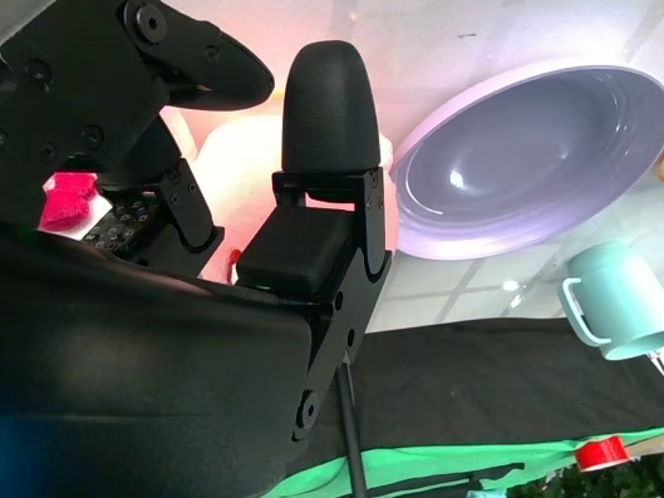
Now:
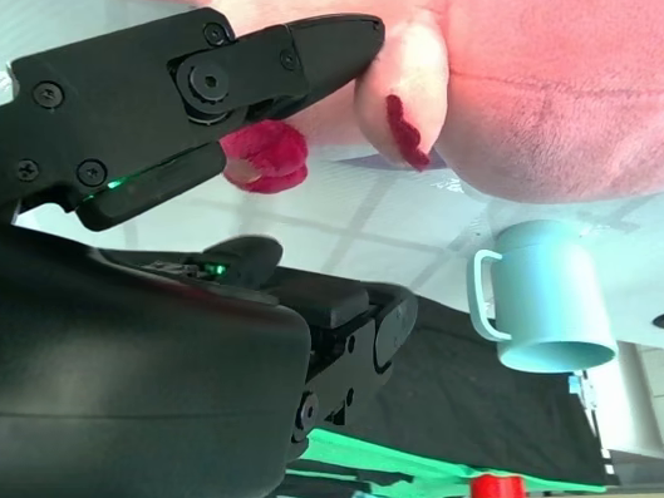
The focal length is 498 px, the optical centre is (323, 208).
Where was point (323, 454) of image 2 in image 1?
[441, 467]
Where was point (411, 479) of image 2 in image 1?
[522, 466]
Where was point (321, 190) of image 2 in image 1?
[436, 271]
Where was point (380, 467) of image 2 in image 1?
[495, 463]
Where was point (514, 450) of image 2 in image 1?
[603, 414]
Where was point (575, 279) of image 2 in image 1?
[641, 283]
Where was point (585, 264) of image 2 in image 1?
[642, 268]
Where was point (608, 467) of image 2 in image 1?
out of view
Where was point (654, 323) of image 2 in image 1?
out of view
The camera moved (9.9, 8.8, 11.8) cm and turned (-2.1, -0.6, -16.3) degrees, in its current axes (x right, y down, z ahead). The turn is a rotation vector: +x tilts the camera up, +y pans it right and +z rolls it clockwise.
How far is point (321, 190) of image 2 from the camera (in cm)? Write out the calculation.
Same point in image 1: (436, 271)
Lens distortion: small
With the camera's turn undone = (436, 271) rotated by (2.1, 0.6, 16.3) degrees = (421, 283)
Disparity in x = 421 − 321 = 100 px
Pixels from centre = 421 − 323 = 98 px
Depth = (focal length × move right − pixels from centre × move ahead) / disparity = (498 × 9.9 − 98 × 11.8) / 100 = (4930.2 − 1156.4) / 100 = 3773.8 / 100 = 37.7 cm
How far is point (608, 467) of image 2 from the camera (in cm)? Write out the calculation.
Same point in image 1: out of view, so can't triangulate
Estimated depth ≈ 97.0 cm
